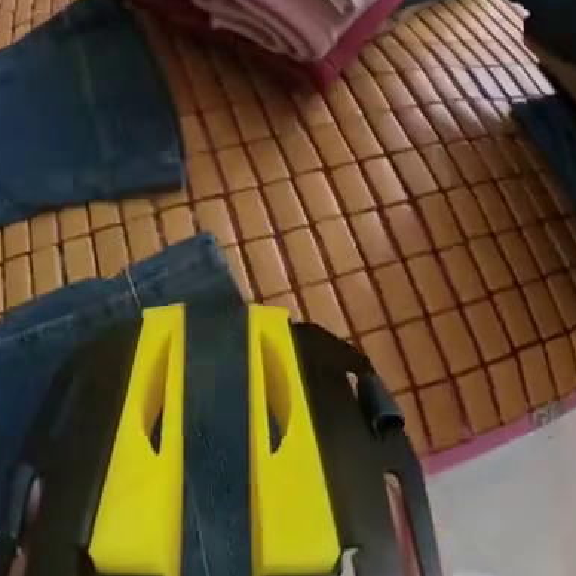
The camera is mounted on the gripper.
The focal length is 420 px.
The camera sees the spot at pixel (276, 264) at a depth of 26.7 centimeters.
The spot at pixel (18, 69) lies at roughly 31.9 centimeters from the camera.
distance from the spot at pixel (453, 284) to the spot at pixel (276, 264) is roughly 11.7 centimeters
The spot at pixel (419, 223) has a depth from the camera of 28.1 centimeters.
